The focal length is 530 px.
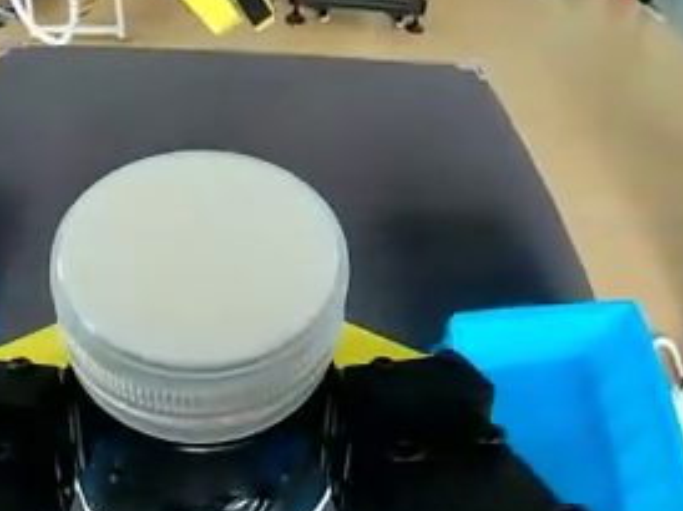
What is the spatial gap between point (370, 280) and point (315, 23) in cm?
224.3

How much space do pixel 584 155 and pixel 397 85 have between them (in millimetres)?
1614

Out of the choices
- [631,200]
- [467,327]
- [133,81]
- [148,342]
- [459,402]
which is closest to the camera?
[148,342]

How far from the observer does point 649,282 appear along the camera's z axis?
156.0 cm

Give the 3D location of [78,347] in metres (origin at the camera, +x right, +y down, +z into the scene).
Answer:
(-0.037, 0.015, 0.069)

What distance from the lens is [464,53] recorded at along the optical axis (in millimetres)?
2369

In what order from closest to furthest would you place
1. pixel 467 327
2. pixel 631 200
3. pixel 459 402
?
pixel 459 402 → pixel 467 327 → pixel 631 200

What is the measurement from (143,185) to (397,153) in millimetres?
507

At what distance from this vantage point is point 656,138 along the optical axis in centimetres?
214.8

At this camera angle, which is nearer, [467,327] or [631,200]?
[467,327]

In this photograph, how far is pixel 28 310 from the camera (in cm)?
36.5

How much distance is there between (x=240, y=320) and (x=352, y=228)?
42.0cm

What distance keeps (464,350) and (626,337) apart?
146 millimetres

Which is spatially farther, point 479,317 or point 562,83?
point 562,83

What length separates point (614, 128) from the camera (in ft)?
6.990

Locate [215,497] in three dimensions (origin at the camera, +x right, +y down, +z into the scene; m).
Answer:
(-0.020, 0.046, 0.089)

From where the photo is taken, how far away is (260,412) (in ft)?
0.256

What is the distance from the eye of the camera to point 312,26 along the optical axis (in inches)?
93.13

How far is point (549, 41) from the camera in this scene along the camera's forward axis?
2.624 meters

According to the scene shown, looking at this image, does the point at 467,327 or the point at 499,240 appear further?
the point at 499,240

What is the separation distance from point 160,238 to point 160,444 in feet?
0.120

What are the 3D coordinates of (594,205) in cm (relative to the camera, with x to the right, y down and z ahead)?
(93.2, -12.8, 177.5)

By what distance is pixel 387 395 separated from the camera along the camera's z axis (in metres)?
0.090
